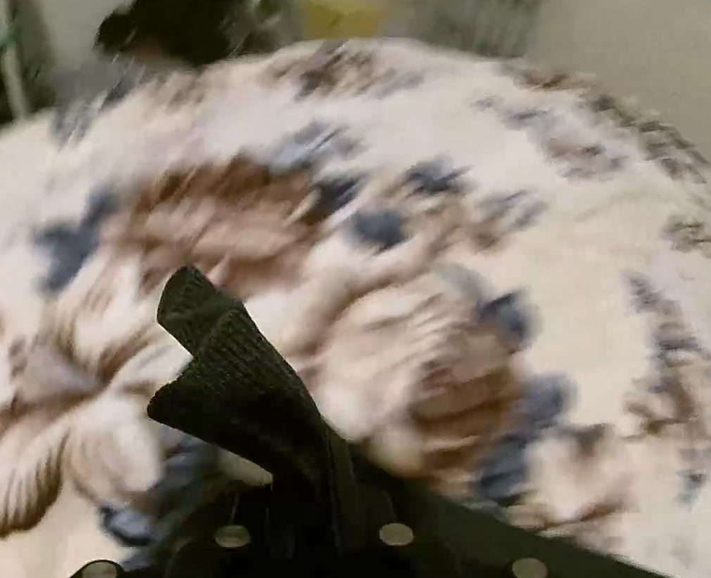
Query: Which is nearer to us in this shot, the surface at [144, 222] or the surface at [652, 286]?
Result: the surface at [144, 222]
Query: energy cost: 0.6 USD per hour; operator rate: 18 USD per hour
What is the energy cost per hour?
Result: The energy cost is 0.6 USD per hour.
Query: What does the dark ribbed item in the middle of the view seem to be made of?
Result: Knitted fabric
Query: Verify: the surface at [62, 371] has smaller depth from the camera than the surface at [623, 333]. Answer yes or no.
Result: yes
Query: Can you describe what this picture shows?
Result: A blurry view shows a dark ribbed piece of fabric at the gripper, above a pale cover with large brown and blue flowers.
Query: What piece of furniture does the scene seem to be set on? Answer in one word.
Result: Bed
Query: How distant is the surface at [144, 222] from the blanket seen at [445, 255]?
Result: 20.0 cm
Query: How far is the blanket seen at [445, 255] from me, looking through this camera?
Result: 29.3 cm
